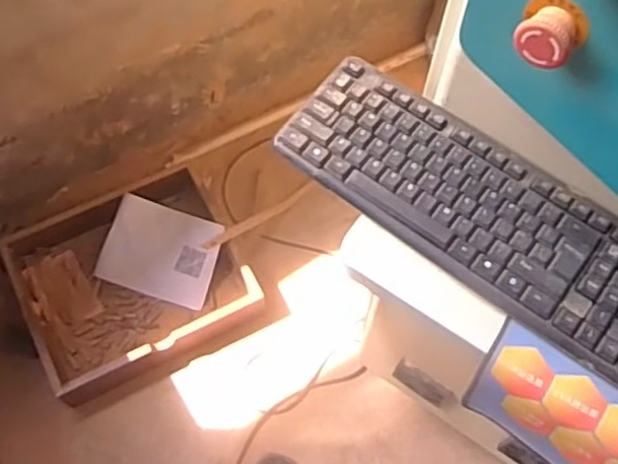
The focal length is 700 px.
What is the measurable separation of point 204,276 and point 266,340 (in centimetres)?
20.5

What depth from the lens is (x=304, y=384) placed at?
1.56 metres

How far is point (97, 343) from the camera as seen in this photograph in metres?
1.56

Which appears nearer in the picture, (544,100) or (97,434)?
(544,100)

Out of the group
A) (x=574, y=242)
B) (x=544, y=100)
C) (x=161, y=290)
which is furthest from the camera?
(x=161, y=290)

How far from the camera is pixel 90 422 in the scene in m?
1.46

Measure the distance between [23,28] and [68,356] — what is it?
68.9cm

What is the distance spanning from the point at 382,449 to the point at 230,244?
1.841 ft

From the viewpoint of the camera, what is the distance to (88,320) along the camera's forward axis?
1579 mm

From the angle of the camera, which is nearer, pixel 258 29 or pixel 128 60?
pixel 128 60

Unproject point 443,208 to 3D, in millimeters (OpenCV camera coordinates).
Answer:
(117, -20, 609)

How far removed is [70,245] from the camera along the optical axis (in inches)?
64.08

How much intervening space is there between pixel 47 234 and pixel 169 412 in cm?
50.1

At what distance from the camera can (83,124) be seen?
1562 millimetres

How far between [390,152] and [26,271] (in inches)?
47.39

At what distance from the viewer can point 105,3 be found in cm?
132.4

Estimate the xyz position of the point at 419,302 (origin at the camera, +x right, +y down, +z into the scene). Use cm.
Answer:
(9.6, 6.1, 60.3)

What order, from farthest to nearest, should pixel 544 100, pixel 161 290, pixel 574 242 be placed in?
pixel 161 290 → pixel 574 242 → pixel 544 100

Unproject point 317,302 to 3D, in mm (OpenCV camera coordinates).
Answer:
(19, 166, 1653)

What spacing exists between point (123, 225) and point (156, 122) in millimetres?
266

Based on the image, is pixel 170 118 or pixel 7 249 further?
pixel 170 118

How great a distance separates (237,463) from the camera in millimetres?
1476

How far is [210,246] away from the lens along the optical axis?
62.00 inches
